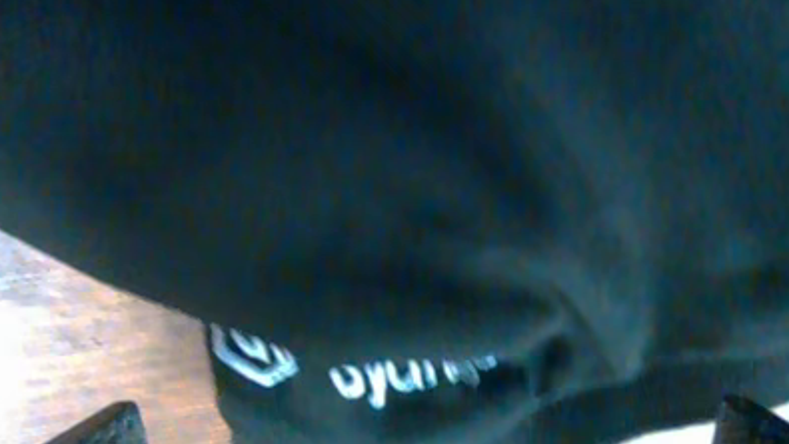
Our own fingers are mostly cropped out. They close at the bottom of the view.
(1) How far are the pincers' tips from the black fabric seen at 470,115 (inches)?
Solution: The distance separating the black fabric seen at 470,115 from the fingertips is 2.0 in.
